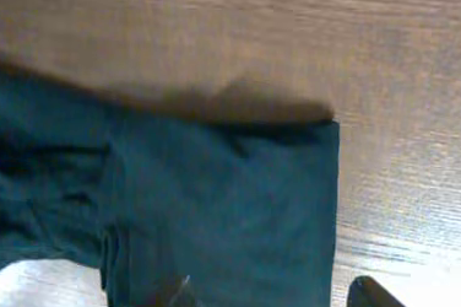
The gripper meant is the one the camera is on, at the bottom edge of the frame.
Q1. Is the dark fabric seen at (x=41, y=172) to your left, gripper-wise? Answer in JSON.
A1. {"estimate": true}

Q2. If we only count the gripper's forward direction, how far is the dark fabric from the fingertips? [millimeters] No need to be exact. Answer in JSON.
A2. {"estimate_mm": 185}

